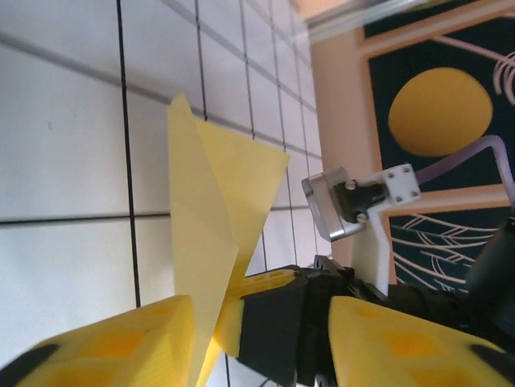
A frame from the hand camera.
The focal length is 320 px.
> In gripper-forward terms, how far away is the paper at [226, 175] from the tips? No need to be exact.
About 0.11 m.
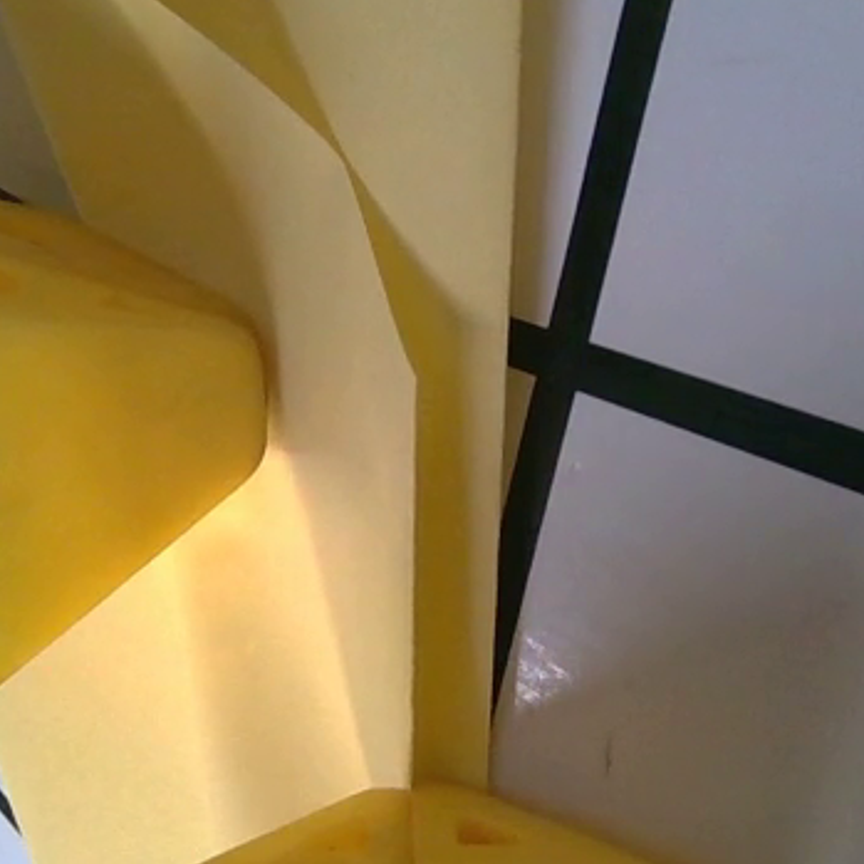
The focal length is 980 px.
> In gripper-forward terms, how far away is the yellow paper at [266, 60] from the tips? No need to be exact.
About 0.03 m.
